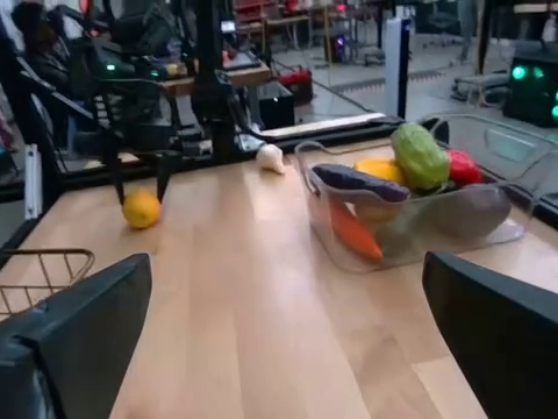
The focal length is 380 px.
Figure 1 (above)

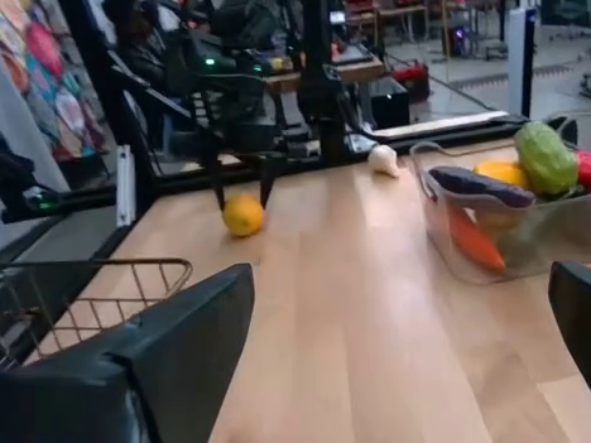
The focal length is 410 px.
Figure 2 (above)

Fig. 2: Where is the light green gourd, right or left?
Right
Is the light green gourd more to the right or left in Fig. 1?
Right
